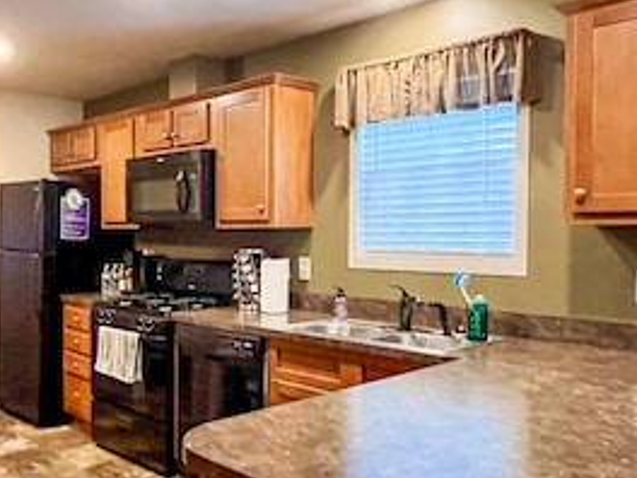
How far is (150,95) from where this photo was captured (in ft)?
16.9

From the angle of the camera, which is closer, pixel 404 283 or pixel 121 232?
pixel 404 283

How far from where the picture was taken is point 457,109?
11.2 feet

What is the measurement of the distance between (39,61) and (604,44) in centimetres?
329

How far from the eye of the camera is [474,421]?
5.45ft

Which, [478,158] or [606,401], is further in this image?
[478,158]

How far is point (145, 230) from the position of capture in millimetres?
4895

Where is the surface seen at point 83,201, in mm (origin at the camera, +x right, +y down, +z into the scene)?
(-1729, -271, 4740)

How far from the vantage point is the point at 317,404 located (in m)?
1.73

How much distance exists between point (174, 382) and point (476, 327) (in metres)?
1.62

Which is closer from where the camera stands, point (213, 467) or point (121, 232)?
point (213, 467)

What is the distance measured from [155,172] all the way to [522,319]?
233 centimetres

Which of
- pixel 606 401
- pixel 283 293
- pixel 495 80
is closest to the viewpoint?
pixel 606 401

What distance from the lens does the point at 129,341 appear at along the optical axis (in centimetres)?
386

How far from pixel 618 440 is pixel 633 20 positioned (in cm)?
166

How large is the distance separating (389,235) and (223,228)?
1016 millimetres

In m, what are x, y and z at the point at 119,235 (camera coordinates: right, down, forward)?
(-1.55, -0.02, 5.03)

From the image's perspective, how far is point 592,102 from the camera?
273 cm

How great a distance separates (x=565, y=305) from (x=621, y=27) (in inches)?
43.9

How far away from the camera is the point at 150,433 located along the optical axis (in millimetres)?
3772

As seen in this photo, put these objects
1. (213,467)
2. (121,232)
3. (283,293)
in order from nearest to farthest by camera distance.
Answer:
(213,467)
(283,293)
(121,232)

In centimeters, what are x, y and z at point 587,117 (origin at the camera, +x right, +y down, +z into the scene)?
(94, -43, 274)

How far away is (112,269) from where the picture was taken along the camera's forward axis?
4692mm
